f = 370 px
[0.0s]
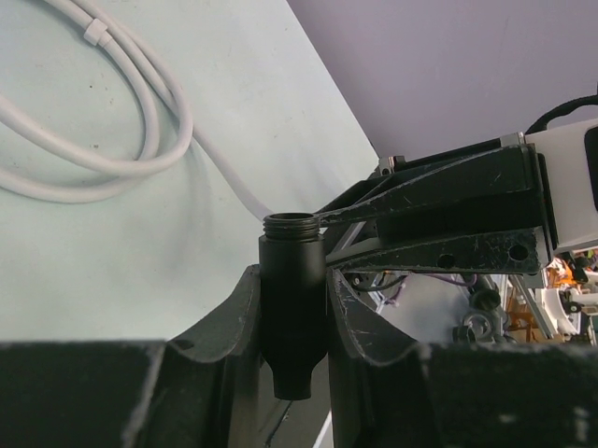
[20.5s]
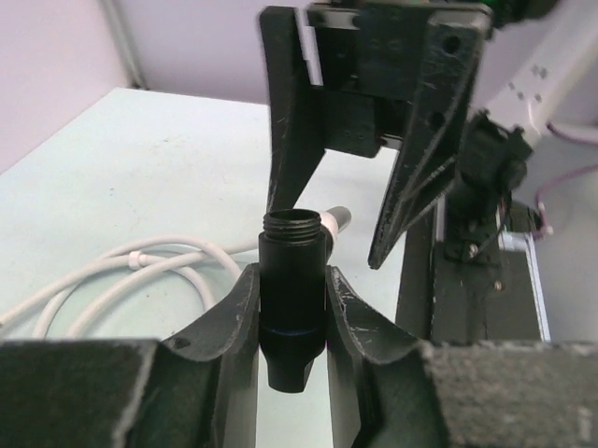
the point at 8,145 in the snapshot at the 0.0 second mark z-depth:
0.301 m
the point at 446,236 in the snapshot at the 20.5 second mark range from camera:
0.511 m
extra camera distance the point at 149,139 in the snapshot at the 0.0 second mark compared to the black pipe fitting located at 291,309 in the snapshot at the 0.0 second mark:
0.265 m
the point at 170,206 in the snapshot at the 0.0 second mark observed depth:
0.393 m
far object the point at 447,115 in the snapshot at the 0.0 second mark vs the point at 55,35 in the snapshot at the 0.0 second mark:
the point at 447,115 in the snapshot at the 0.0 second mark
